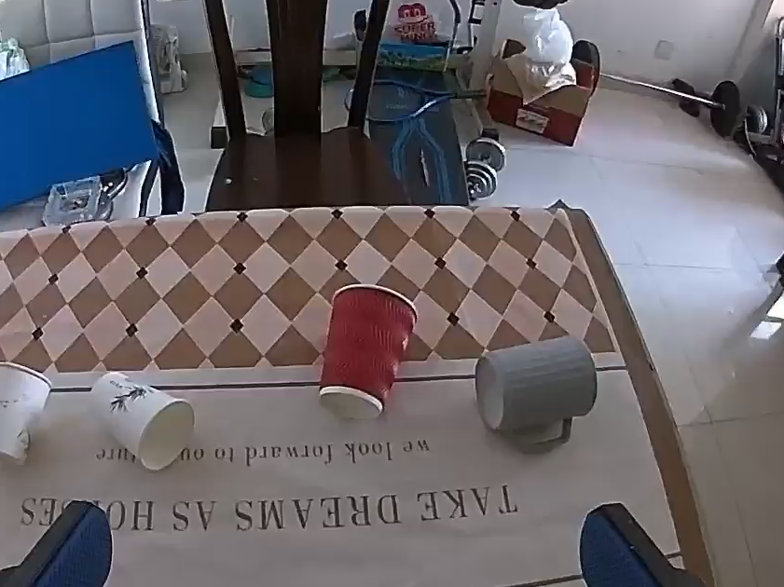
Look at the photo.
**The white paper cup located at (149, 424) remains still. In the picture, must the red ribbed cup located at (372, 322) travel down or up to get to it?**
down

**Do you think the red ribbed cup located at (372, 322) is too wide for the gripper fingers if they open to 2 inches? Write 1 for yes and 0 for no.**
1

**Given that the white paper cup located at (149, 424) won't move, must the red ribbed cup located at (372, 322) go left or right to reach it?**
left

